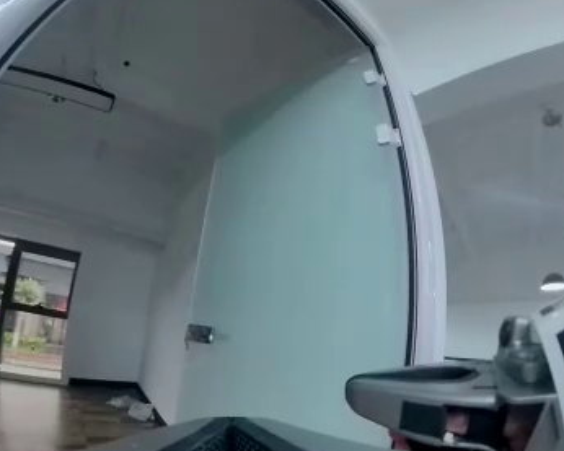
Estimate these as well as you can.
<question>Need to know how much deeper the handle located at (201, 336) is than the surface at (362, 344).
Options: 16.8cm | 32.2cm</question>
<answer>32.2cm</answer>
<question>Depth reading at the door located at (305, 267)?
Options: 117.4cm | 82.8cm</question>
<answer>82.8cm</answer>
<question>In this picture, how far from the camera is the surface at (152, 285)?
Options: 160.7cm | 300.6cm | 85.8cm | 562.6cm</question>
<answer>300.6cm</answer>
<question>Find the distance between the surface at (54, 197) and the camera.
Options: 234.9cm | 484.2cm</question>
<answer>234.9cm</answer>
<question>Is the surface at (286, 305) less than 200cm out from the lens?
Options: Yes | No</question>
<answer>Yes</answer>
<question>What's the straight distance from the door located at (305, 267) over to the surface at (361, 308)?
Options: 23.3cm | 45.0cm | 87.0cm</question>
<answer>23.3cm</answer>
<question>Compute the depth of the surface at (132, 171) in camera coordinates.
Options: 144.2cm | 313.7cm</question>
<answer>313.7cm</answer>
